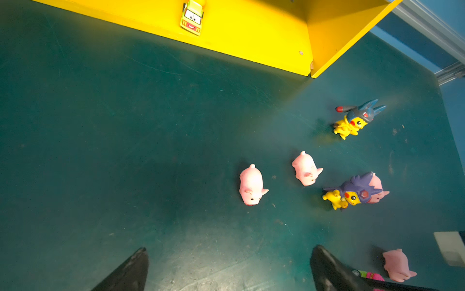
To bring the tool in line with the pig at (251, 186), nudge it right.
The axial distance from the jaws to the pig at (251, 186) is 10.6 cm.
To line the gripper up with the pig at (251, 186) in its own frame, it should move 2.7 cm to the right and 3.4 cm down.
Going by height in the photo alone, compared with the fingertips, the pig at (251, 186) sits higher.
